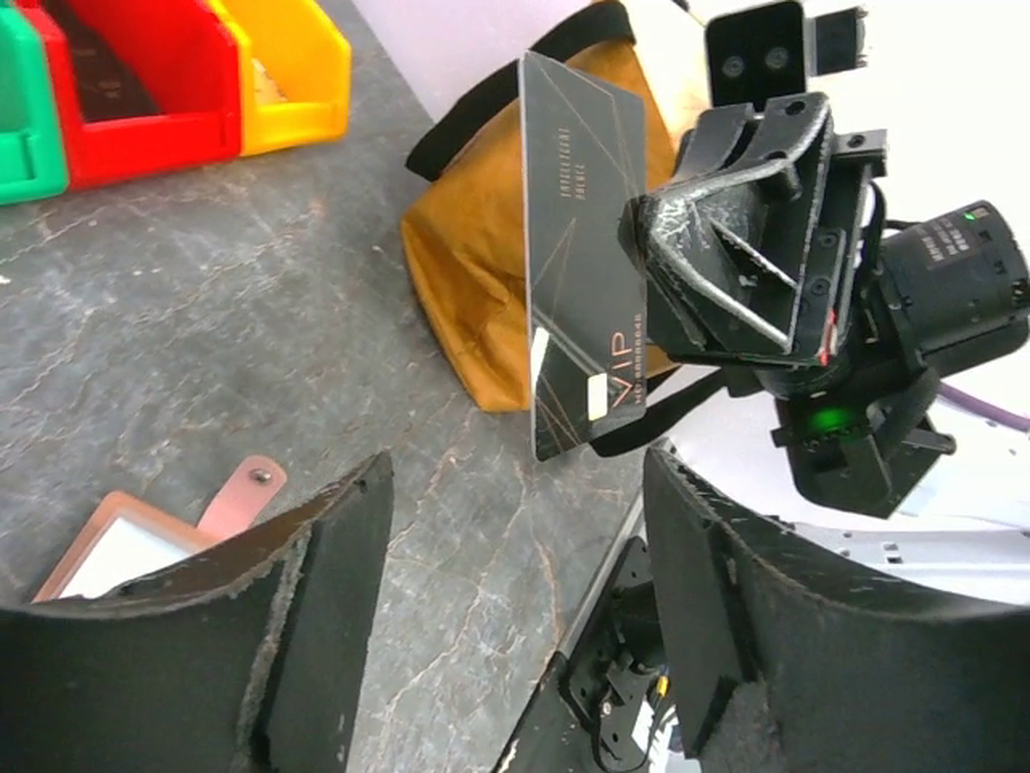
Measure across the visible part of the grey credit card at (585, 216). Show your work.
Physical size ≈ 8.3 cm
Endpoints: (581, 73), (593, 438)
Apparent size = sqrt((593 - 581)^2 + (438 - 73)^2) = 365 px
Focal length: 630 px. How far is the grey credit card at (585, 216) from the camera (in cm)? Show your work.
Depth = focal length * physical size / apparent size = 630 * 8.3 / 365 = 14.3 cm
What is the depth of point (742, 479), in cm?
76.4
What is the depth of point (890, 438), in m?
0.302
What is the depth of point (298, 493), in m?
0.351
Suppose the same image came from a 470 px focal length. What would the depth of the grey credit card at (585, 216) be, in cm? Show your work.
Depth = focal length * physical size / apparent size = 470 * 8.3 / 365 = 10.7 cm
